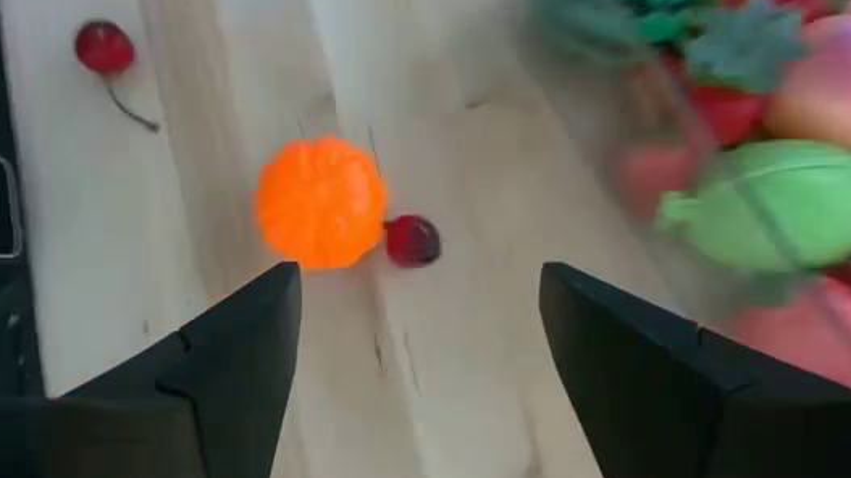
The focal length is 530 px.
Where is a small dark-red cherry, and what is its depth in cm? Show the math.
Pixel: (410, 241)
Edges: (385, 241), (440, 241)
Size in the image = 440 - 385 = 55 px
Actual size ≈ 2.2 cm
Distance from the camera = focal length × actual size / size in the image = 530 × 2.2 / 55 = 21.2 cm
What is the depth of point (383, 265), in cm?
22.3
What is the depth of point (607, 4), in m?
0.19
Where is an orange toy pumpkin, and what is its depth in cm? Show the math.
Pixel: (320, 202)
Edges: (254, 202), (385, 202)
Size in the image = 385 - 254 = 131 px
Actual size ≈ 4.9 cm
Distance from the camera = focal length × actual size / size in the image = 530 × 4.9 / 131 = 19.8 cm
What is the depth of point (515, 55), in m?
0.24
